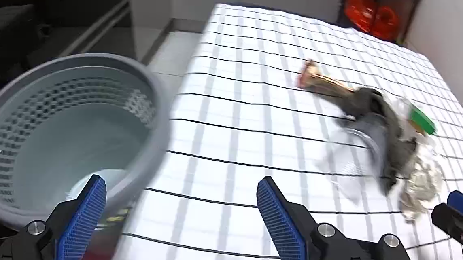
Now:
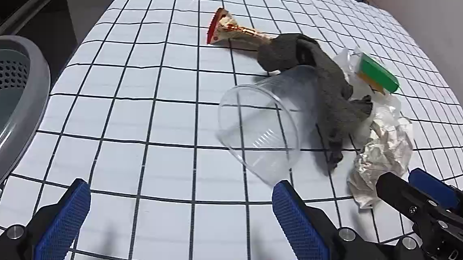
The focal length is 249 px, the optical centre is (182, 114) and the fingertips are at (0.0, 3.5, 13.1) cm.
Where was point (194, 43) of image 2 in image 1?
[287, 85]
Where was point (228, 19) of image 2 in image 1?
[315, 68]
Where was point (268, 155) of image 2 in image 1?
[349, 179]
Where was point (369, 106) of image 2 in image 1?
[414, 145]
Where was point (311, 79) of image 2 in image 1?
[380, 125]
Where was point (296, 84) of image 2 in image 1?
[370, 128]
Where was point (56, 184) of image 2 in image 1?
[195, 198]
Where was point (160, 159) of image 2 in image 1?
[279, 180]
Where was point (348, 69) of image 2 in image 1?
[400, 115]
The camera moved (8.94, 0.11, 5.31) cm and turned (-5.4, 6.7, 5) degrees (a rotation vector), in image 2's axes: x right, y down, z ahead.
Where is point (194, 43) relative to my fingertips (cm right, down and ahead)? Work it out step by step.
In image 1: (287, 85)
Lens distortion: too large to triangulate
Estimated depth ≈ 29.1 cm
Right of the camera ≈ 1.5 cm
Down from the camera ≈ -8.7 cm
From the fingertips = (right, down, depth) - fingertips = (1.5, -8.7, 29.1) - (0.0, 3.5, 13.1) = (1.5, -12.2, 16.0) cm
Is that point where the fingertips would close? no
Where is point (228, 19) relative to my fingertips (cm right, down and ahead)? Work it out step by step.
In image 1: (315, 68)
Lens distortion: too large to triangulate
Estimated depth ≈ 27.4 cm
Right of the camera ≈ 5.5 cm
Down from the camera ≈ -11.3 cm
From the fingertips = (right, down, depth) - fingertips = (5.5, -11.3, 27.4) - (0.0, 3.5, 13.1) = (5.5, -14.8, 14.3) cm
Is that point where the fingertips would close? no
